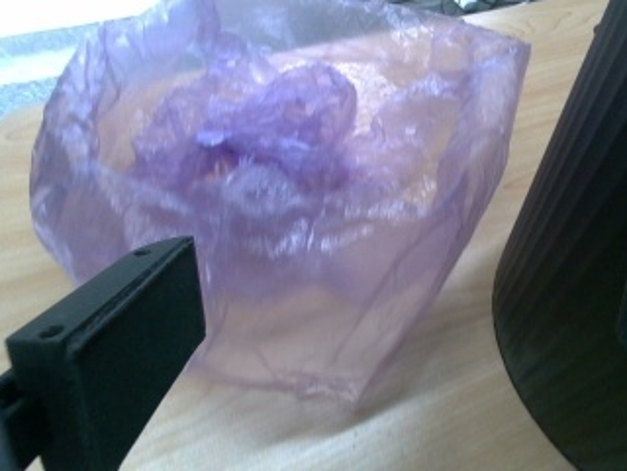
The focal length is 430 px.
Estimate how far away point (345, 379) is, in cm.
21.6
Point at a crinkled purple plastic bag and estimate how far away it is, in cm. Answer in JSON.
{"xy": [285, 128], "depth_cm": 22.7}
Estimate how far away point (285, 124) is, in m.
0.227
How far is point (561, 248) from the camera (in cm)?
16.0
